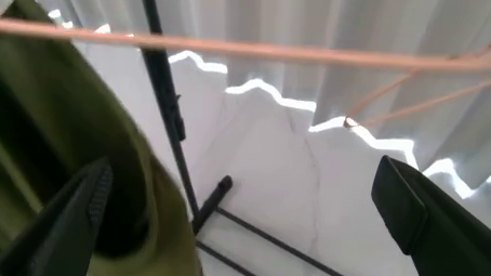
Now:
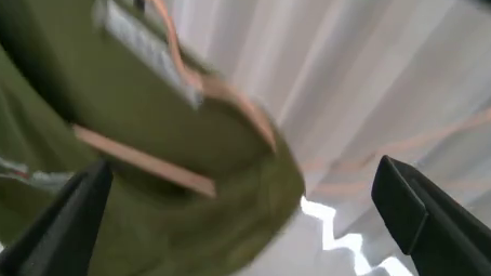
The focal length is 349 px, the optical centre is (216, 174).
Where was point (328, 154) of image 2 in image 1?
[390, 78]
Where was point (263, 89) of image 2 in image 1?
[296, 32]
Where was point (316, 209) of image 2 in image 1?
[390, 143]
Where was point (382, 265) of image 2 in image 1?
[489, 181]
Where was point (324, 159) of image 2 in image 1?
[388, 85]
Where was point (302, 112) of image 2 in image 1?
[347, 41]
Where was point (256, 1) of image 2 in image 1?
out of view
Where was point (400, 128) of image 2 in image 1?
[475, 16]
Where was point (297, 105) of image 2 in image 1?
[340, 35]
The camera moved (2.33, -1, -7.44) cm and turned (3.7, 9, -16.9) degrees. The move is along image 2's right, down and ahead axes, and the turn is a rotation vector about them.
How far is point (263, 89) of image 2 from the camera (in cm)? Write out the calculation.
In image 1: (296, 32)
Lens distortion: small
Without the rotation = (296, 32) rotated by (-3.7, -9, 16.9) degrees = (272, 81)
Parallax in x = 272 − 263 = 9 px, too small to triangulate
Estimated depth ≈ 132.5 cm
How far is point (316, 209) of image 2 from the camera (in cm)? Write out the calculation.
In image 1: (390, 143)
Lens distortion: small
Without the rotation = (390, 143) rotated by (-3.7, -9, 16.9) degrees = (325, 208)
Parallax in x = 325 − 316 = 9 px, too small to triangulate
Estimated depth ≈ 145.2 cm
